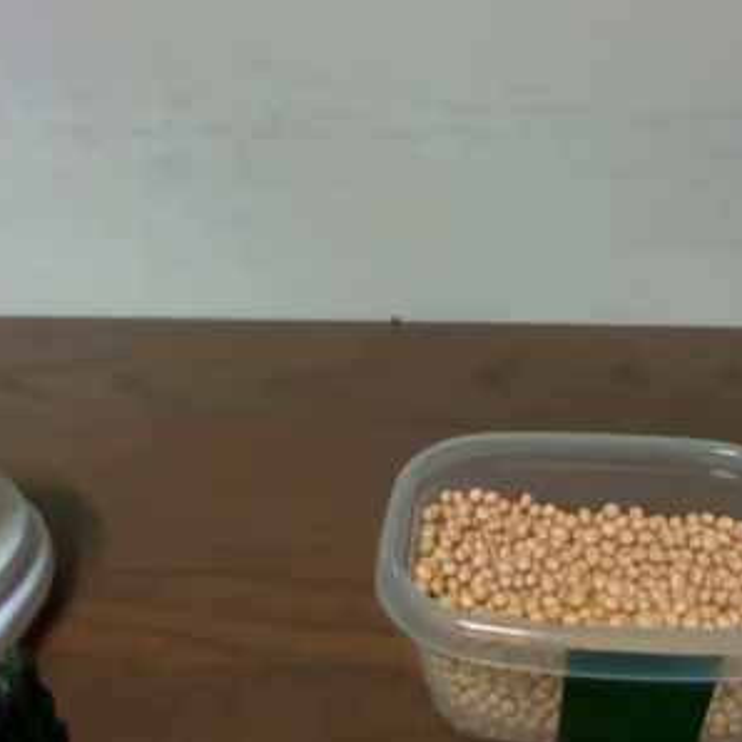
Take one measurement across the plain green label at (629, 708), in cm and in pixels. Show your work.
Real size ≈ 4.7 cm
Edge pixels: (560, 699), (706, 719)
Size in pixels = √((706 - 560)² + (719 - 699)²) = 147 px
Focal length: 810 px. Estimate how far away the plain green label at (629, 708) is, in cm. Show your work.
Distance = focal length × real size / size in pixels = 810 × 4.7 / 147 = 25.9 cm
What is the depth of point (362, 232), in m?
0.580
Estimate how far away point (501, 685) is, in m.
0.262
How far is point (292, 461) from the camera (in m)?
0.453
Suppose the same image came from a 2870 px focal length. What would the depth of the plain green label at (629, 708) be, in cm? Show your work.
Distance = focal length × real size / size in pixels = 2870 × 4.7 / 147 = 91.8 cm
